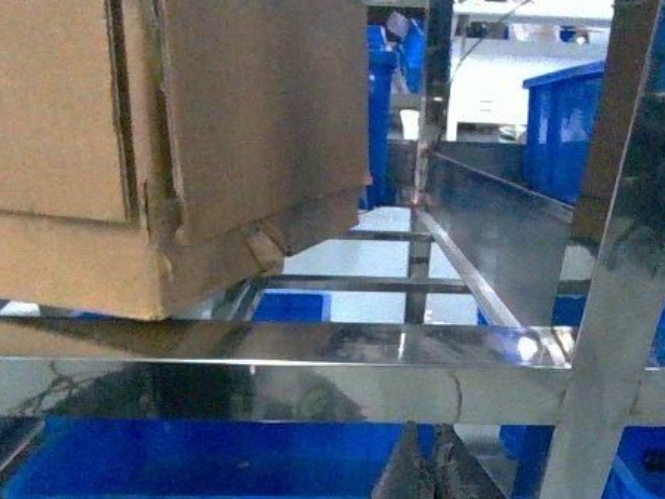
Q: closest to cam between the box at 52,101 and pixel 510,322?
A: box at 52,101
Q: When you look at this picture and think about how far things are from the camera, which would you say is nearer, pixel 256,31 or pixel 157,15?
A: pixel 157,15
Q: What's the length of the vector from the box at 52,101 to pixel 11,495? Use mm. Just the number.
A: 432
Q: For this image, determine the depth of pixel 102,283. Use mm. Just the number.
A: 307
